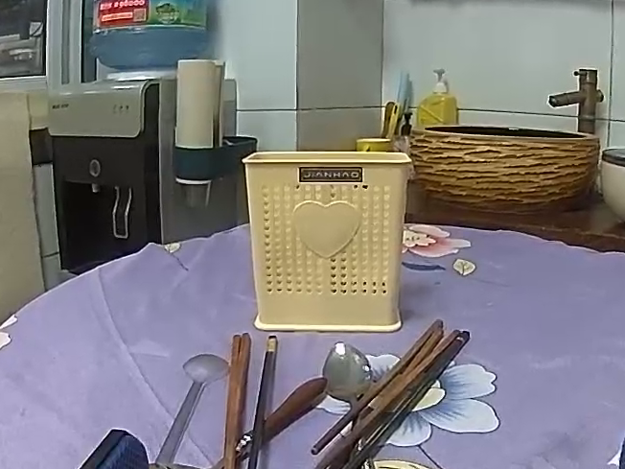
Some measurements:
To pick up the cream perforated utensil holder @ <325, 216>, how wide is it across? Roughly is fine. Reply in plain English.

In reality, the cream perforated utensil holder @ <325, 216> is 13 cm wide.

Which is the far one, the metal spoon @ <202, 367> or the woven basin @ <484, 168>? Reply in plain English.

Between the woven basin @ <484, 168> and the metal spoon @ <202, 367>, the one that lies farther from the camera is the woven basin.

What is the depth value of the cream perforated utensil holder @ <325, 216>? Roughly is fine. Reply in plain English.

The cream perforated utensil holder @ <325, 216> has a depth from the camera of 50 cm.

